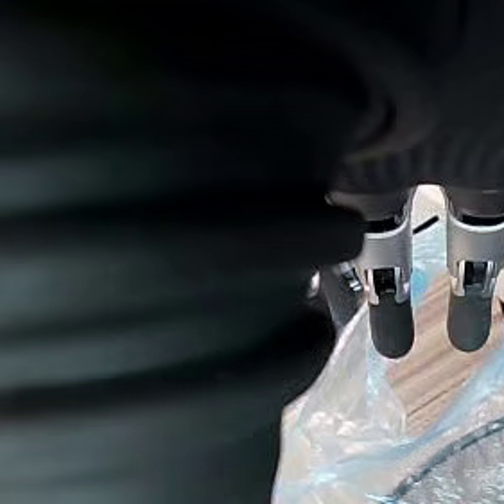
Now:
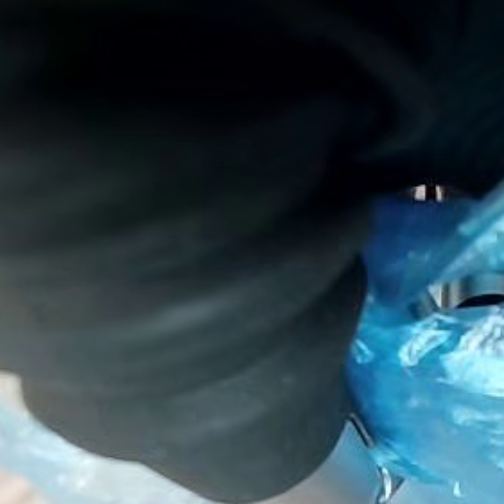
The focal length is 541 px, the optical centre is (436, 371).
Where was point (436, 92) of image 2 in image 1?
on the gripper
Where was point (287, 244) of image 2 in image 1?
on the gripper
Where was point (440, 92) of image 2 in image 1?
on the gripper
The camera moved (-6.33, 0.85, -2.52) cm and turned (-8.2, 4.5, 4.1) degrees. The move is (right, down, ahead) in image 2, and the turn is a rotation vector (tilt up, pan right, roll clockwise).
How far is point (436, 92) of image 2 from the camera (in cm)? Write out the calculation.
Match in image 1: it moves with the camera, so can't triangulate
Depth ≈ 6.8 cm
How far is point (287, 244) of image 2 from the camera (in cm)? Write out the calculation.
Match in image 1: it moves with the camera, so can't triangulate
Depth ≈ 6.3 cm
